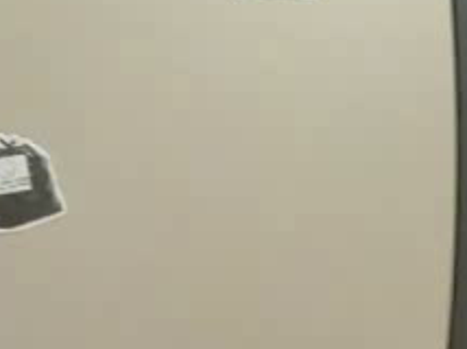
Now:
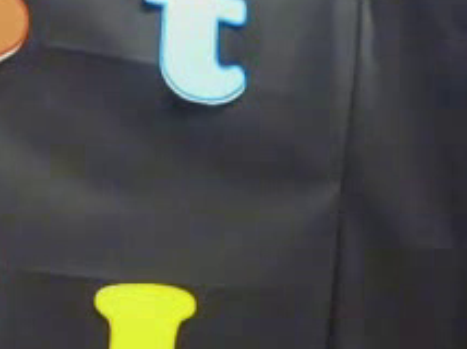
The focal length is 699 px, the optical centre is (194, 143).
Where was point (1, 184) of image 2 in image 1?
hidden
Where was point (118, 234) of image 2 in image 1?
hidden
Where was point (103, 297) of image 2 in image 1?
hidden
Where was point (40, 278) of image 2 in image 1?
hidden
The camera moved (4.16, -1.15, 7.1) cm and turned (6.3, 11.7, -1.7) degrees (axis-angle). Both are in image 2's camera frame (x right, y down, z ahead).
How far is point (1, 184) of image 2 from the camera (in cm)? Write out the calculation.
In image 1: hidden, so can't triangulate
Depth by eye ≈ 106.1 cm
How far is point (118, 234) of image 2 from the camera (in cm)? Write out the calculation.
In image 1: hidden, so can't triangulate
Depth by eye ≈ 113.9 cm
